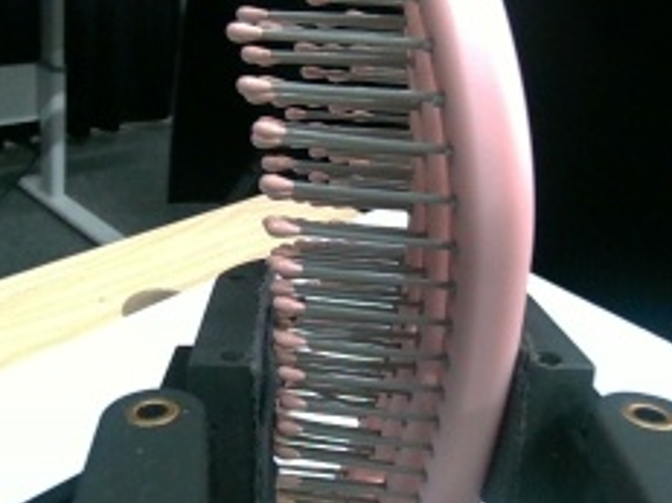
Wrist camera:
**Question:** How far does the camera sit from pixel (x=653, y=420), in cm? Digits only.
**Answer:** 7.3

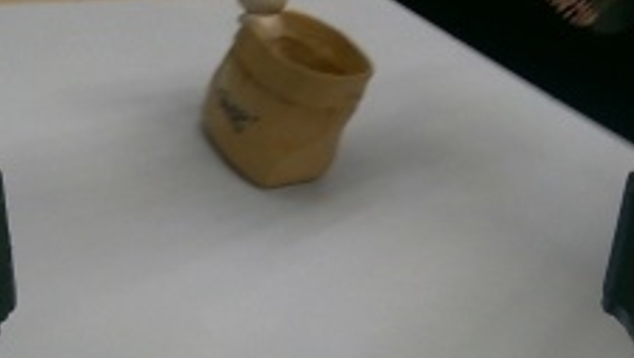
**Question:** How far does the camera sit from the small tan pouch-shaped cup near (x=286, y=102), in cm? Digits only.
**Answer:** 31.1

